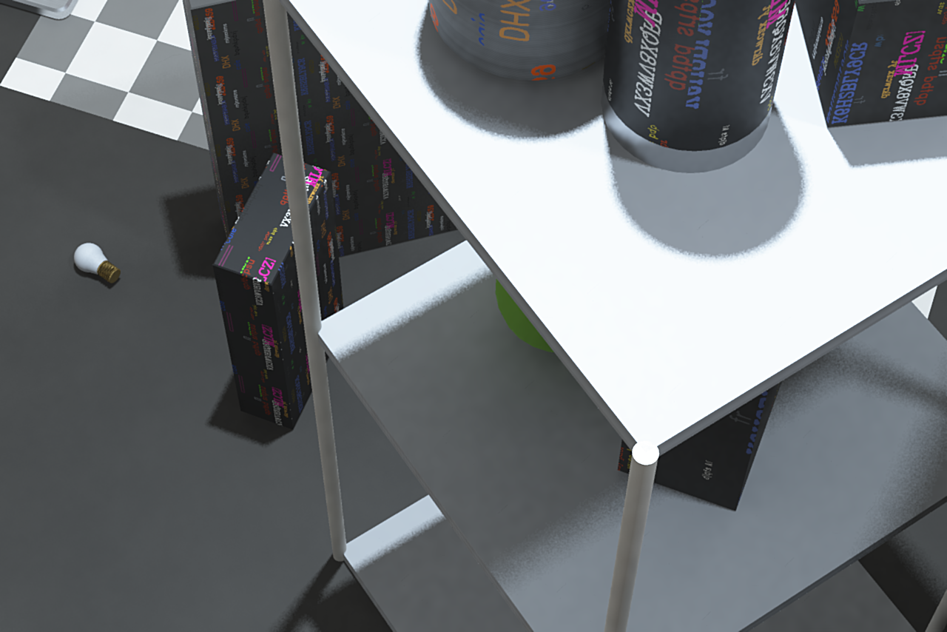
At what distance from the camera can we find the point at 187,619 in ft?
4.42

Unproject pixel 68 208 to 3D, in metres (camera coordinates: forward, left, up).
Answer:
(1.503, 0.289, 0.077)

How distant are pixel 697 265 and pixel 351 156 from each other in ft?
2.02

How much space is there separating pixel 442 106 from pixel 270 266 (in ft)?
1.45

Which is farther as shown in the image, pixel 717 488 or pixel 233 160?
pixel 233 160

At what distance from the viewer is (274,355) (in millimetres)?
1330

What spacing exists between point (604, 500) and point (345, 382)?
40.4 cm

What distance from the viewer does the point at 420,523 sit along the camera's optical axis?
1.37m

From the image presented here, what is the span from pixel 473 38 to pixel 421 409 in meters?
0.31

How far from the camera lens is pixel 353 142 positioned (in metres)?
1.37

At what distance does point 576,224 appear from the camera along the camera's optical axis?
80.5 cm

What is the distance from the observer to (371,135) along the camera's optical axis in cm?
136.9

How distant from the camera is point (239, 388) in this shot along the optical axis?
54.81 inches

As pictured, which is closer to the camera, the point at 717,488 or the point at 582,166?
the point at 582,166

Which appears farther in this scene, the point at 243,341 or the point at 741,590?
the point at 243,341

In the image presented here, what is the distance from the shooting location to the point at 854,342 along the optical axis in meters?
1.11

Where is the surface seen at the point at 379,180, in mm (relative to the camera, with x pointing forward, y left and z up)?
(1415, 63, 91)

